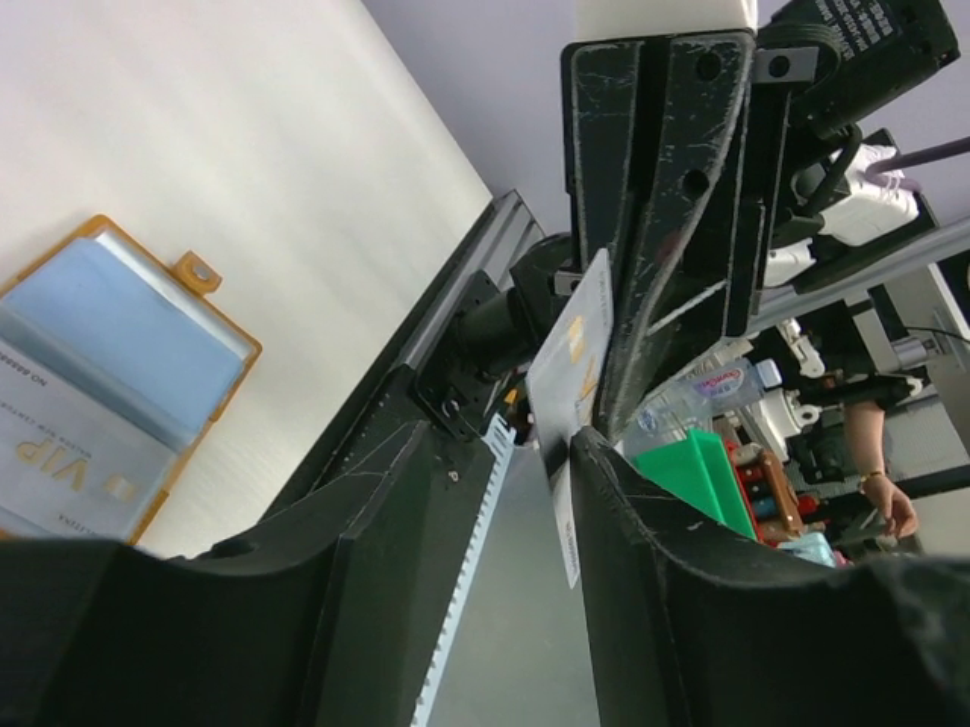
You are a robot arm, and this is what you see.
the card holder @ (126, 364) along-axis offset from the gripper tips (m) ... 0.088
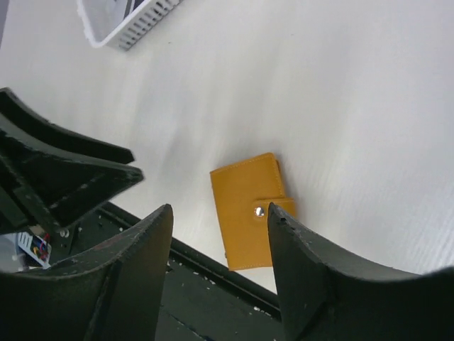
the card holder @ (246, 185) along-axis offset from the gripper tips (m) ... 0.086
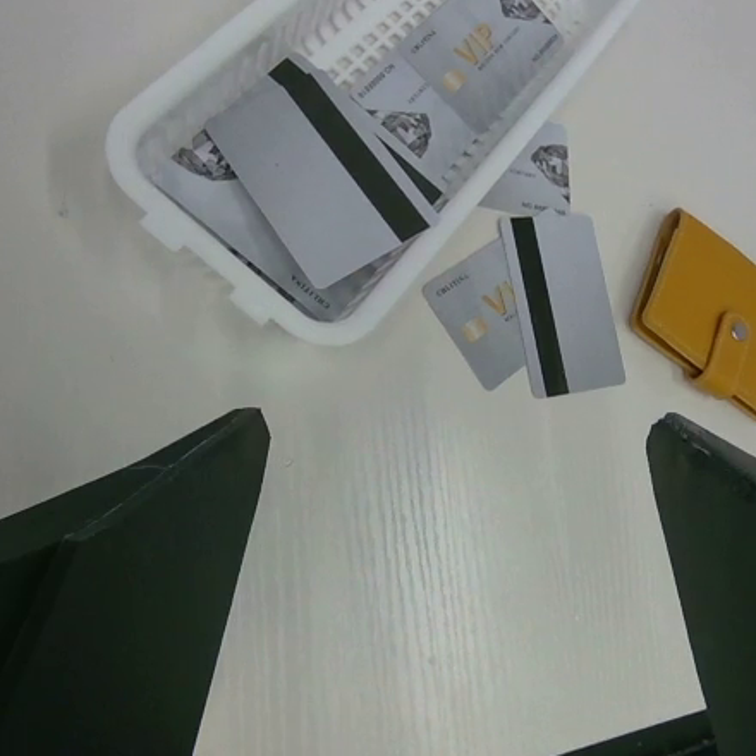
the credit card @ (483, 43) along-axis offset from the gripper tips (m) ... 0.236
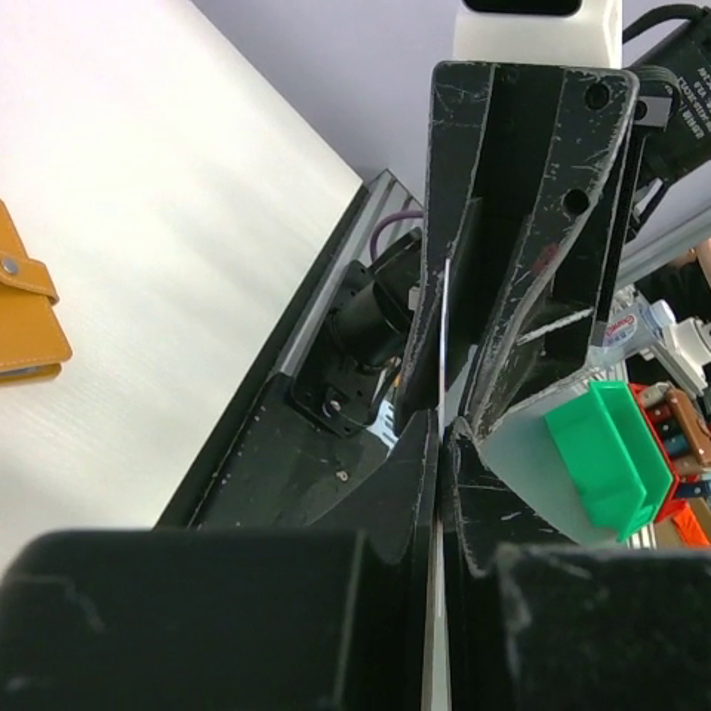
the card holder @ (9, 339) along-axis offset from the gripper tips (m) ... 0.107
